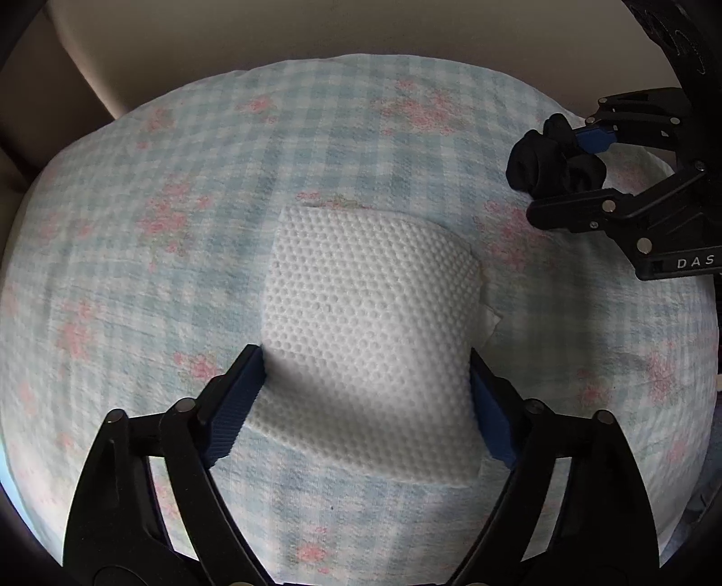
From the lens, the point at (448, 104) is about sixteen centimetres away.
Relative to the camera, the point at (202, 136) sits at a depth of sixteen centimetres.
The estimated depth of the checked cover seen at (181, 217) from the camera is fourteen centimetres.
